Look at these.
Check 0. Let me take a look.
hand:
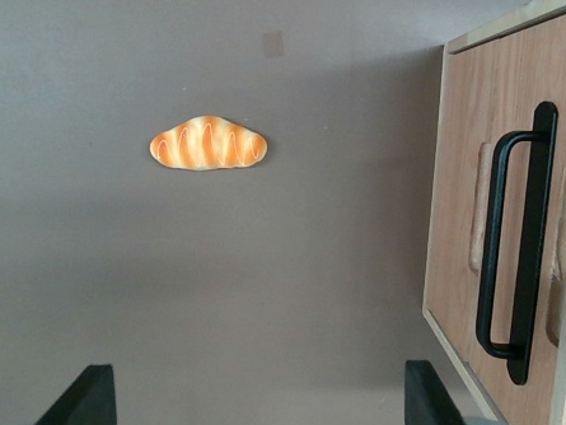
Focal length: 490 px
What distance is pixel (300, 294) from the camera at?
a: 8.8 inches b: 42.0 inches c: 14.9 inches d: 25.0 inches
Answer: d: 25.0 inches
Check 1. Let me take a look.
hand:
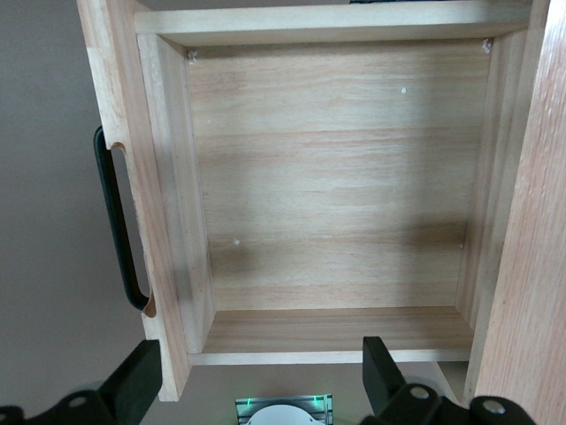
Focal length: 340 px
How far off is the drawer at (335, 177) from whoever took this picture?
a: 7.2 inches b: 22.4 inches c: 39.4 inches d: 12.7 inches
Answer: d: 12.7 inches
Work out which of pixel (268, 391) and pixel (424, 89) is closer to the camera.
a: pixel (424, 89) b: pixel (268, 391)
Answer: a: pixel (424, 89)
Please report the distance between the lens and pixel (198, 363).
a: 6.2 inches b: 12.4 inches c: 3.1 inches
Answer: b: 12.4 inches
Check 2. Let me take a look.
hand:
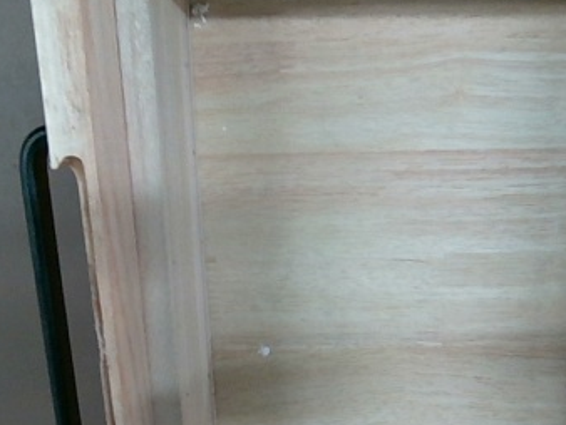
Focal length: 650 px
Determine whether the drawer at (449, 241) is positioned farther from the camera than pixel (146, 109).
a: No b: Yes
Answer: b: Yes
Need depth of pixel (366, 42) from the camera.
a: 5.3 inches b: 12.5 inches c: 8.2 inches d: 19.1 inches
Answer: b: 12.5 inches
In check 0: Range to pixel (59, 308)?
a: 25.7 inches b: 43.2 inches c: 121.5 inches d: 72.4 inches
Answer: a: 25.7 inches
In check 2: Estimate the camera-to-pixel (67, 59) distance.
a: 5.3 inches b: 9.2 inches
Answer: b: 9.2 inches
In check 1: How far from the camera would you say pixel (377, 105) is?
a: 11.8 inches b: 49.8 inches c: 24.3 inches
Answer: a: 11.8 inches
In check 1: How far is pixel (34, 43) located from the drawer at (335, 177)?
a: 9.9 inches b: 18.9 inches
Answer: b: 18.9 inches
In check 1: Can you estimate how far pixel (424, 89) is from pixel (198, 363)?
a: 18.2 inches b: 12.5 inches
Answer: b: 12.5 inches
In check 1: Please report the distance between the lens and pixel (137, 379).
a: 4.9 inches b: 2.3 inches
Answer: a: 4.9 inches
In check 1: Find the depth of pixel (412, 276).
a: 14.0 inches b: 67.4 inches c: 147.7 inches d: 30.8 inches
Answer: a: 14.0 inches
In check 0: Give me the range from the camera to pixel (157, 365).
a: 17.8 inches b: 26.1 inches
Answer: b: 26.1 inches
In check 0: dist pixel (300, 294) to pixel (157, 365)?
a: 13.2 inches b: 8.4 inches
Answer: b: 8.4 inches
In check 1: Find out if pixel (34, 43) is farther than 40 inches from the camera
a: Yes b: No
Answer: b: No
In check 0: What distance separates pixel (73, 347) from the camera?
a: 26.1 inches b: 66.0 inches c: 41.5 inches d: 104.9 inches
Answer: a: 26.1 inches
